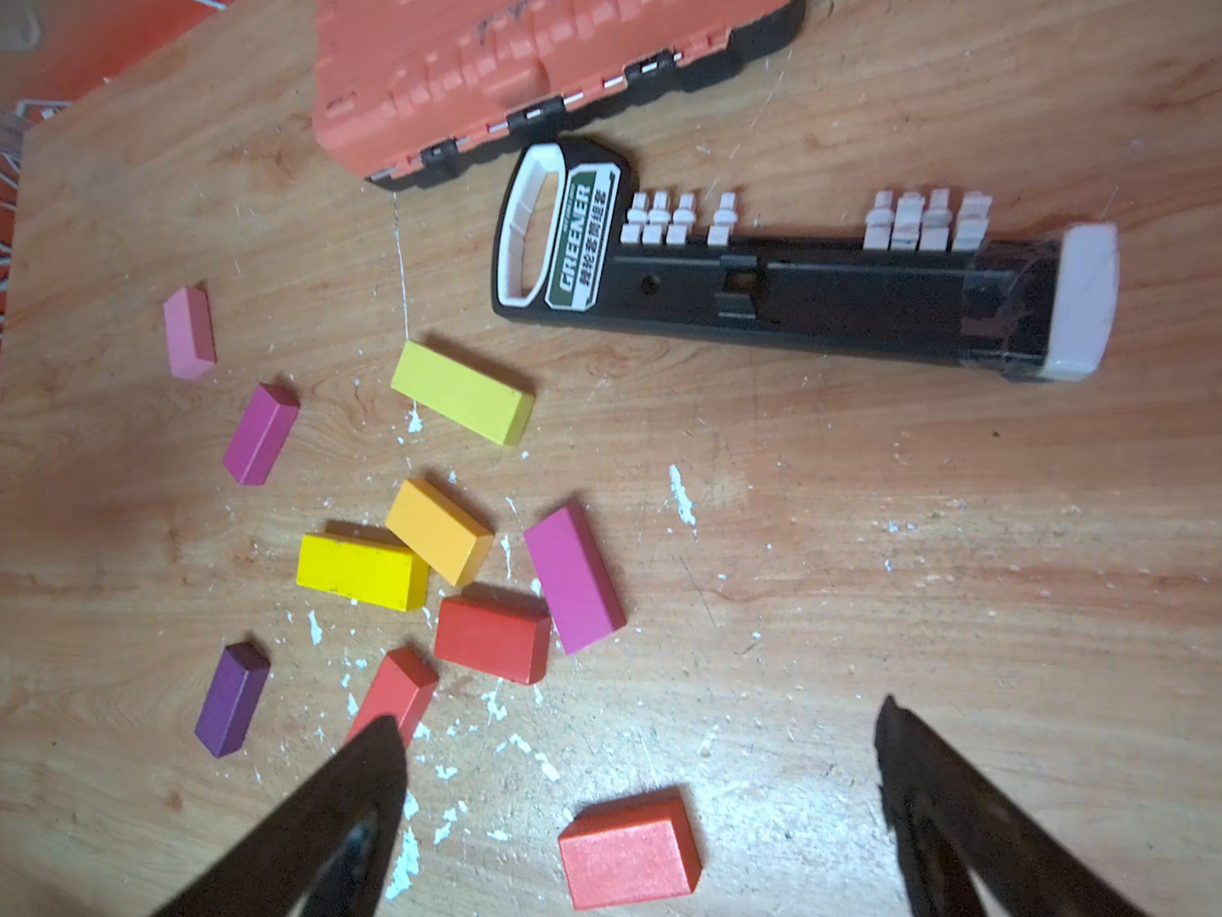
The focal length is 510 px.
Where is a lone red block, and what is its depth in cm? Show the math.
Position in the image: (629, 850)
Edges: (563, 866), (695, 837)
Apparent size = sqrt((695 - 563)^2 + (866 - 837)^2) = 135 px
True size ≈ 6.2 cm
Depth = focal length * true size / apparent size = 510 * 6.2 / 135 = 23.4 cm
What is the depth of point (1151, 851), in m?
0.171
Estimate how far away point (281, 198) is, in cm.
38.7
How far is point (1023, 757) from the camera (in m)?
0.186
